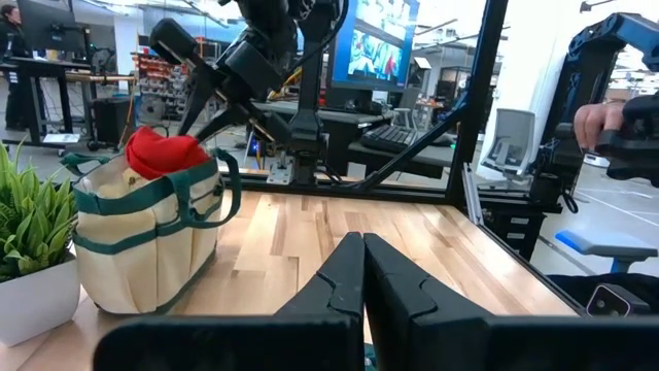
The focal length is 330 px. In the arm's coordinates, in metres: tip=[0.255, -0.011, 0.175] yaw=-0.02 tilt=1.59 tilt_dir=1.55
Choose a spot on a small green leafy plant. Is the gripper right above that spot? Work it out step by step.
Small green leafy plant: pixel (37, 206)
Going straight down, the gripper lands: below the image
Error right in the image ≈ -0.260 m
Error up in the image ≈ 0.168 m
Image right, in the arm's axes = (cos(yaw), sin(yaw)) = (cos(-0.02), sin(-0.02)) = (1.000, -0.020)
Image up, in the arm's axes = (-sin(yaw), cos(yaw)) = (0.020, 1.000)
Move = error right × image right + error up × image up = -0.260 × (1.000, -0.020) + 0.168 × (0.020, 1.000) = (-0.257, 0.173) m
Goal = tip + move = (0.255, -0.011) + (-0.257, 0.173) = (-0.002, 0.162) m
Length of the move = √((-0.257)² + 0.173²) = 0.310 m
Lined up (within 0.02 m)? 0.310 ≥ 0.02, so no
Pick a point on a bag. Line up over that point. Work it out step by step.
Bag: pixel (145, 232)
Going straight down, the gripper lands: below the image
Error right in the image ≈ -0.169 m
Error up in the image ≈ 0.172 m
Image right, in the arm's axes = (cos(yaw), sin(yaw)) = (cos(-0.02), sin(-0.02)) = (1.000, -0.020)
Image up, in the arm's axes = (-sin(yaw), cos(yaw)) = (0.020, 1.000)
Move = error right × image right + error up × image up = -0.169 × (1.000, -0.020) + 0.172 × (0.020, 1.000) = (-0.166, 0.175) m
Goal = tip + move = (0.255, -0.011) + (-0.166, 0.175) = (0.089, 0.164) m
Length of the move = √((-0.166)² + 0.175²) = 0.241 m
Lined up before moving (within 0.02 m)? 0.241 ≥ 0.02, so no
